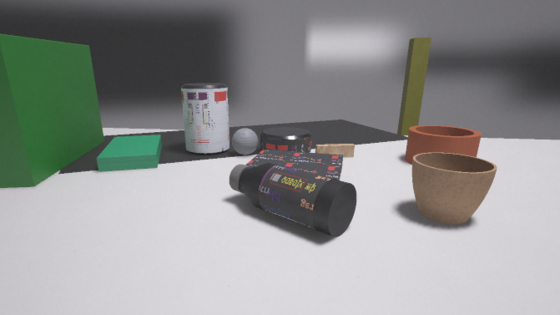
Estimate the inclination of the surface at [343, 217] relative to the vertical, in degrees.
0

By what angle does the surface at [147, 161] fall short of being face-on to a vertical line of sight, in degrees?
90

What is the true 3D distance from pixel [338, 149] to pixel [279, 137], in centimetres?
10

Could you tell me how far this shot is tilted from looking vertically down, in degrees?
74

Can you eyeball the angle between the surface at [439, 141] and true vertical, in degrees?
0

